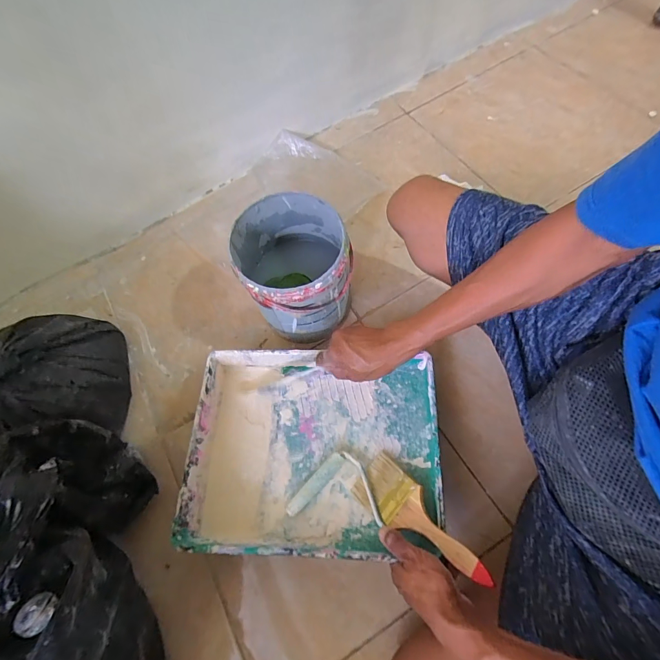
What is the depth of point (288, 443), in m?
0.468
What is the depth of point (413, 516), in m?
0.422
